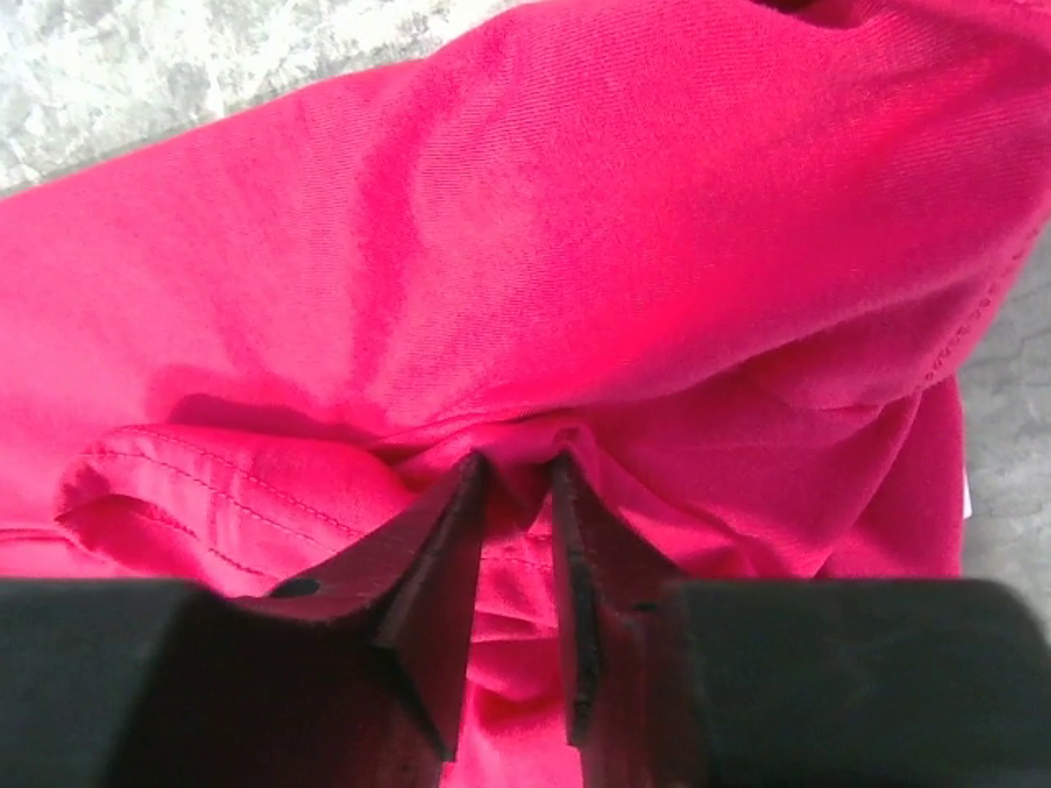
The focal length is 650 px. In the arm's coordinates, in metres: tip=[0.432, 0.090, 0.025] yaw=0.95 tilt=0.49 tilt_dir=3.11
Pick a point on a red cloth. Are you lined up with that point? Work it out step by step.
Red cloth: pixel (698, 245)
Spot straight below the gripper: (515, 470)
Error right in the image ≈ 0.037 m
Error up in the image ≈ 0.057 m
Image right, in the arm's axes = (cos(yaw), sin(yaw)) = (cos(0.95), sin(0.95)) = (0.582, 0.813)
Image up, in the arm's axes = (-sin(yaw), cos(yaw)) = (-0.813, 0.582)
Move = error right × image right + error up × image up = 0.037 × (0.582, 0.813) + 0.057 × (-0.813, 0.582) = (-0.025, 0.063) m
Goal = tip + move = (0.432, 0.090) + (-0.025, 0.063) = (0.407, 0.153) m
Length of the move = √((-0.025)² + 0.063²) = 0.068 m
Lined up (within 0.02 m)? 0.068 ≥ 0.02, so no
